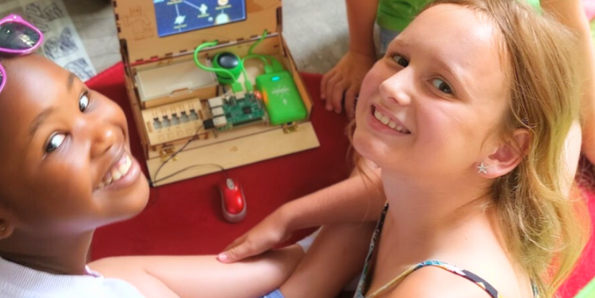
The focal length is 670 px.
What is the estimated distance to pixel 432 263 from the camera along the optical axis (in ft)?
2.61

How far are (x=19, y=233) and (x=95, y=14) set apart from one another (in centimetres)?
84

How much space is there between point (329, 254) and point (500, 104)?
0.41m

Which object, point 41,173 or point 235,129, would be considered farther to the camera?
point 235,129

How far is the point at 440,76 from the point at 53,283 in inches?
19.5

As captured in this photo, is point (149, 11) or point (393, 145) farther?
point (149, 11)

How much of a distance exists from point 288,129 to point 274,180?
0.11 metres

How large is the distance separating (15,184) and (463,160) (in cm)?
49

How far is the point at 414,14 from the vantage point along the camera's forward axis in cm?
123

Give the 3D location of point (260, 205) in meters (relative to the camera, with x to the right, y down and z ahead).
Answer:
(-0.07, 0.10, 1.23)

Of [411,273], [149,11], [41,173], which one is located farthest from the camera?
[149,11]

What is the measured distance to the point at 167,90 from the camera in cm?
125

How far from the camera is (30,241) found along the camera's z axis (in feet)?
2.43

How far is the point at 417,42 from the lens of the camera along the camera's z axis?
0.77 meters

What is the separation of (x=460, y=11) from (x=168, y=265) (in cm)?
55

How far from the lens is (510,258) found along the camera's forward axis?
840 mm

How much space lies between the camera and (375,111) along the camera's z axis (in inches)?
31.7

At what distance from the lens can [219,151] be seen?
126 cm

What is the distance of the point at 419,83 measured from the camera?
0.76 metres

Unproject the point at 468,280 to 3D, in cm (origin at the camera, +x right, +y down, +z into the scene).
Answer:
(19, 15, 77)

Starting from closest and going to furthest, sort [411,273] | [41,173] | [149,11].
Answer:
1. [41,173]
2. [411,273]
3. [149,11]

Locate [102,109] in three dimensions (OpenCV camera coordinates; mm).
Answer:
(-223, -45, 753)
